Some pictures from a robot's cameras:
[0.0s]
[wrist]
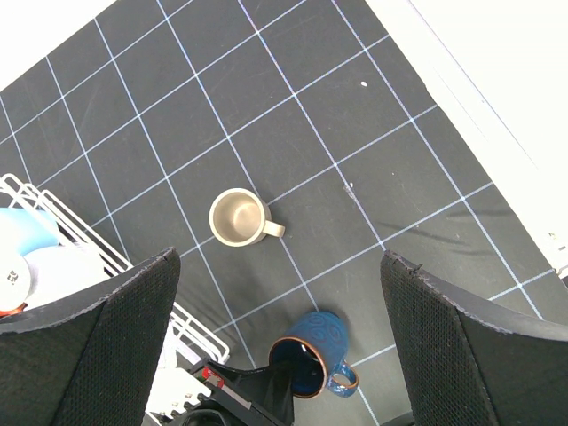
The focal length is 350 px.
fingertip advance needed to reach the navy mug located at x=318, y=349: 3 cm
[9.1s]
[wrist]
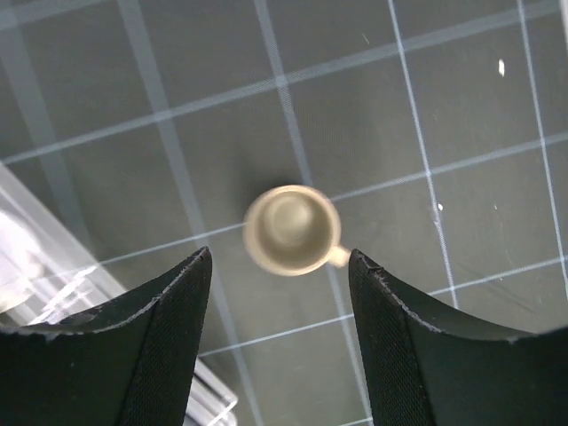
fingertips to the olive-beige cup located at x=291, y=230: 16 cm
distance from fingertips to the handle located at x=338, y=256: 12 cm
